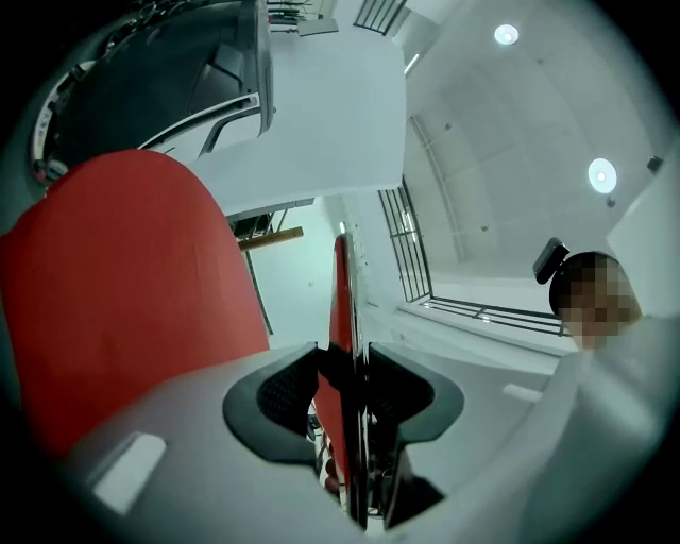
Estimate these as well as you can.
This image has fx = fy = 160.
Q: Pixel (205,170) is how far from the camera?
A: About 0.75 meters from the camera.
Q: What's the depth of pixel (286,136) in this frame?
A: 0.95 meters from the camera.
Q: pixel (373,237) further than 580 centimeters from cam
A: No
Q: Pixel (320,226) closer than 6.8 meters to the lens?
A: Yes
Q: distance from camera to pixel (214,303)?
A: The depth is 0.42 meters.
